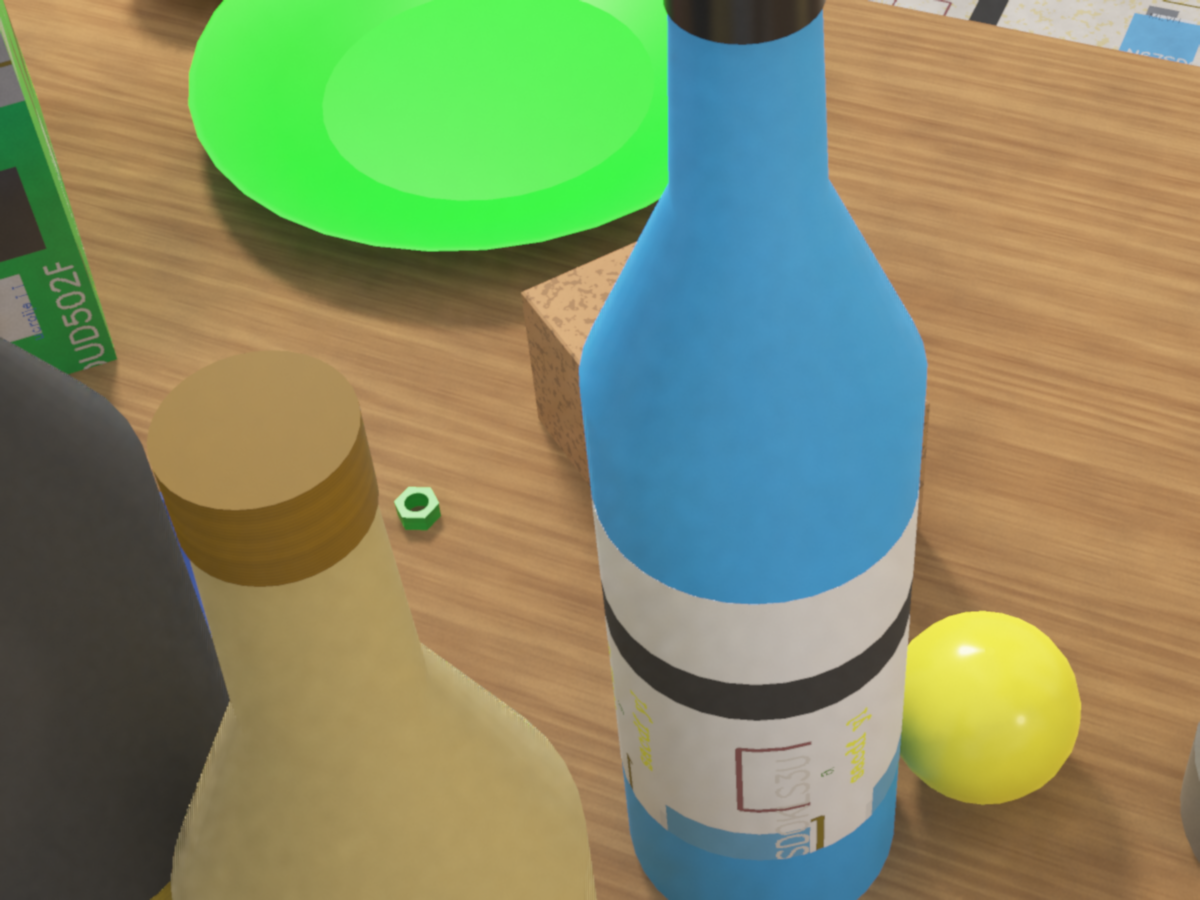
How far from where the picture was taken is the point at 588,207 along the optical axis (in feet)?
2.41

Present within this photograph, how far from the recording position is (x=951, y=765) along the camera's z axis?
0.55 metres

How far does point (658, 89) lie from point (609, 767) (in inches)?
12.20

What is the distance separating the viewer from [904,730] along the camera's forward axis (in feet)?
1.83

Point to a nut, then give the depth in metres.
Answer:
(414, 500), 0.665 metres

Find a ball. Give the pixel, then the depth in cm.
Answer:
[987, 708], 54.1 cm

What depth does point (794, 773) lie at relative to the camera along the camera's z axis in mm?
496

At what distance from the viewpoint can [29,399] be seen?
34.6 centimetres

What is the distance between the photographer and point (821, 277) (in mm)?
401

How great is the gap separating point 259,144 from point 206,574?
50.7 cm

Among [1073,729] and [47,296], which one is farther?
[47,296]

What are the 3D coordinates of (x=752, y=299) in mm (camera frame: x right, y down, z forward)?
(30, -30, 398)

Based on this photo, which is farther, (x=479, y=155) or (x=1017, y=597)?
(x=479, y=155)

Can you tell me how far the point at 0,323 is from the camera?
0.69 metres

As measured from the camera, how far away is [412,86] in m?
0.81

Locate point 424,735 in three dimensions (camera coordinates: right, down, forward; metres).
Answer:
(-0.028, 0.046, 0.326)

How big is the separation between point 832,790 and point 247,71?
42.7 centimetres

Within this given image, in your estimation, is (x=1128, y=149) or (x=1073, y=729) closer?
(x=1073, y=729)

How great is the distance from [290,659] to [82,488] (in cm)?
7.2
